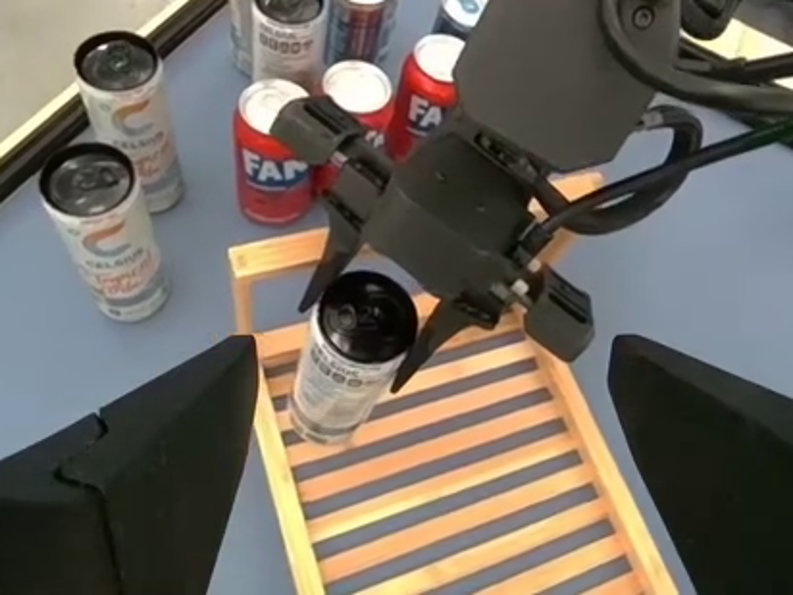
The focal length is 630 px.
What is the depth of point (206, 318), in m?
0.500
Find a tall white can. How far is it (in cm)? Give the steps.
Location: (347, 359)
Edge pixels: (309, 339), (391, 380)
Size in the image = sqrt((391 - 309)^2 + (380 - 339)^2) = 92 px
True size ≈ 5.1 cm
Depth = focal length * true size / size in the image = 630 * 5.1 / 92 = 34.9 cm
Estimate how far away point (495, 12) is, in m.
0.205
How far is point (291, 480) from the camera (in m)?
0.437
